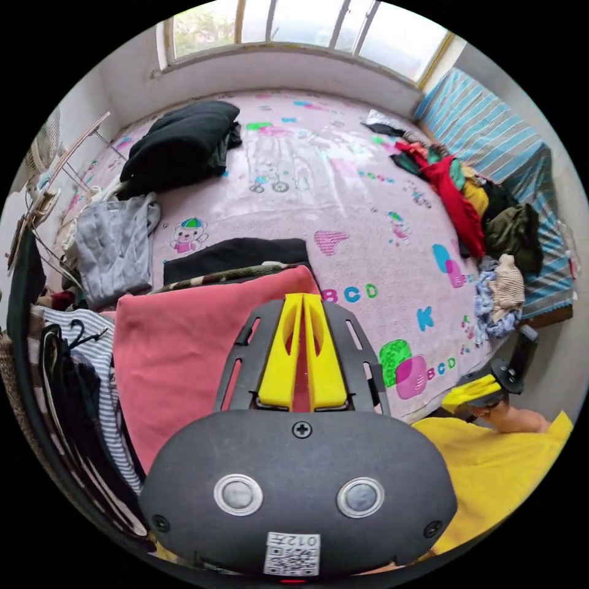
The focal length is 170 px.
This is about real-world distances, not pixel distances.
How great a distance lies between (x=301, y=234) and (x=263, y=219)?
4.87 inches

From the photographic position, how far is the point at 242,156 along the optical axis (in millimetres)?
535

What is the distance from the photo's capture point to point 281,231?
475 millimetres

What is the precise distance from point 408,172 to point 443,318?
78.0 centimetres

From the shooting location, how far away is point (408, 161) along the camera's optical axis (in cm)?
66.3

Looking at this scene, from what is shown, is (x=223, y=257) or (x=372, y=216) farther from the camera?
(x=372, y=216)

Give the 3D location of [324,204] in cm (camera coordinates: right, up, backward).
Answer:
(9.3, 31.8, -52.1)

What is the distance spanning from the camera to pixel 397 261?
513mm

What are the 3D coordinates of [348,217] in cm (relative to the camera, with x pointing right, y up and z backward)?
(16.9, 27.1, -52.0)

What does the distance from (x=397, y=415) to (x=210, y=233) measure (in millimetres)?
781

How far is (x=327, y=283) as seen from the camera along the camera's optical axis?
45.9 cm

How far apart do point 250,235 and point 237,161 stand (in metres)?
0.376

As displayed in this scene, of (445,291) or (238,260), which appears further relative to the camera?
(445,291)

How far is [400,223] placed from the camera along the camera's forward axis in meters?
0.558

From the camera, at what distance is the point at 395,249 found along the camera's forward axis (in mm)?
522

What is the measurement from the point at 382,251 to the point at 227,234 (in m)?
0.483

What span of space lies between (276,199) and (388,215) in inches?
16.35

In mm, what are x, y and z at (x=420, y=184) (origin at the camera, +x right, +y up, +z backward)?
(671, 624, -665)

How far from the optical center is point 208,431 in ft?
0.144

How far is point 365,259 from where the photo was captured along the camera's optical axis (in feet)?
1.607
